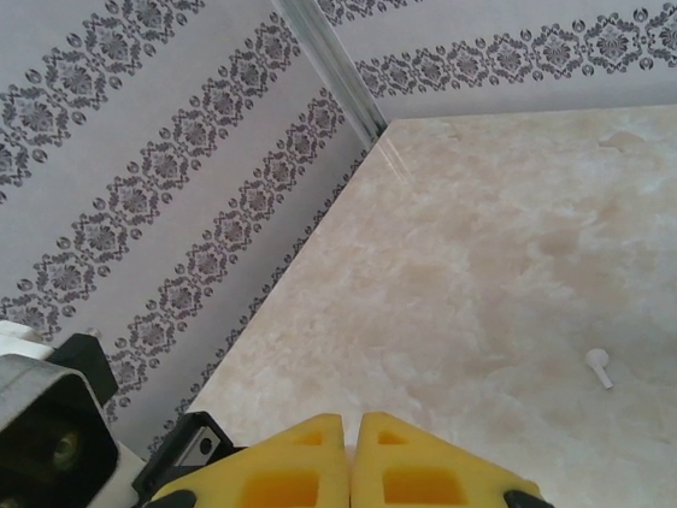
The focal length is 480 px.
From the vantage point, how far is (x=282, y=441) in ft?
0.257

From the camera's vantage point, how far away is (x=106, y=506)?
5.81 inches

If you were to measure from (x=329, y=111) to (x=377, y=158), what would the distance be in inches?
4.83

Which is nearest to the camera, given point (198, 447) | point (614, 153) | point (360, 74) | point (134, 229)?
point (198, 447)

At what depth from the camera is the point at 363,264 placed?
1.991 feet

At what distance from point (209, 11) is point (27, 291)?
413mm

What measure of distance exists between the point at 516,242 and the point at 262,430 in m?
0.345

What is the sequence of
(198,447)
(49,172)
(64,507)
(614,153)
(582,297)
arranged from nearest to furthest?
(64,507) < (198,447) < (582,297) < (614,153) < (49,172)

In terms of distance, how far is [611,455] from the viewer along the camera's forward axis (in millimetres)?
332

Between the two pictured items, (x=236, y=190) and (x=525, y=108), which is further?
(x=236, y=190)

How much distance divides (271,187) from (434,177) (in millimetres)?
250

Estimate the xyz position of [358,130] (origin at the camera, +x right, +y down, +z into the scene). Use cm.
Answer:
(3.5, -21.5, 82.8)

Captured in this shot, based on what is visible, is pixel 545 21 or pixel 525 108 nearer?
pixel 545 21

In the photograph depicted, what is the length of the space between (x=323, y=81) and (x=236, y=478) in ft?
2.505

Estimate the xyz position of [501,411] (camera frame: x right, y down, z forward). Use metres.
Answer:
(0.139, 0.133, 0.396)

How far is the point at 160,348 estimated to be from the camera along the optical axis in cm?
64.9

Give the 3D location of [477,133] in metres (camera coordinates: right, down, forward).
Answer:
(0.191, -0.166, 0.645)

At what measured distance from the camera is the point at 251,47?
0.672 metres

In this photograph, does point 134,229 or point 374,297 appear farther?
point 134,229

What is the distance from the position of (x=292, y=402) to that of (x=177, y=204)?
30.5 cm

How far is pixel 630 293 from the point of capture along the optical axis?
1.304 ft

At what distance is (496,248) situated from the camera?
1.659 feet

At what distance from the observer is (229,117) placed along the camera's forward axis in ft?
2.191
